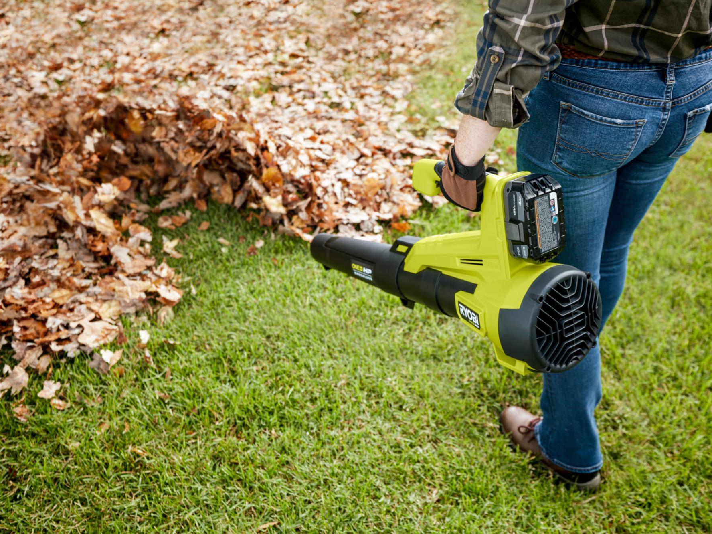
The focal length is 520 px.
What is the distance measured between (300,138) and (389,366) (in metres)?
2.19

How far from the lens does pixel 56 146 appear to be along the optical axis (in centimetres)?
395

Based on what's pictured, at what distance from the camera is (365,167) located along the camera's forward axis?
4218 millimetres

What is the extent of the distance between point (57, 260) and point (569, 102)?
310 centimetres

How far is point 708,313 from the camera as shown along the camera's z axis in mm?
3277

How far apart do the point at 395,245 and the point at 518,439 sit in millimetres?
1170

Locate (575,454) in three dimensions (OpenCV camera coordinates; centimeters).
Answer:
(98, 84, 231)

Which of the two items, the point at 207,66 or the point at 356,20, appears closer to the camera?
the point at 207,66

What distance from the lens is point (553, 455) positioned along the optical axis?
2398 millimetres

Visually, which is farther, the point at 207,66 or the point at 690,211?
the point at 207,66

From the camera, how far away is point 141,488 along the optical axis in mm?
2383

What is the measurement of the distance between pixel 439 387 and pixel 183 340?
149 cm

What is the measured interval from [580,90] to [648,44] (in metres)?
0.20

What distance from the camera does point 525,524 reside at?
2273 mm

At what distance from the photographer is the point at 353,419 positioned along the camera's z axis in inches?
106

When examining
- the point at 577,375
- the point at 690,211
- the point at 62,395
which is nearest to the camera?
the point at 577,375

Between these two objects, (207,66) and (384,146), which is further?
(207,66)

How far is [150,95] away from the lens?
186 inches

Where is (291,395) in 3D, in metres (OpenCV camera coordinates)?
(-0.34, 0.69, 2.77)

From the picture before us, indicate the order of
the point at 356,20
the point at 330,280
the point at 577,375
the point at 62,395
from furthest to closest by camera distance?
the point at 356,20, the point at 330,280, the point at 62,395, the point at 577,375

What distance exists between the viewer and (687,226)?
13.1 feet

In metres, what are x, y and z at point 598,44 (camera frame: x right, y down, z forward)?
(0.67, -0.61, 1.41)

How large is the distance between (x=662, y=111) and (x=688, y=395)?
1950 mm
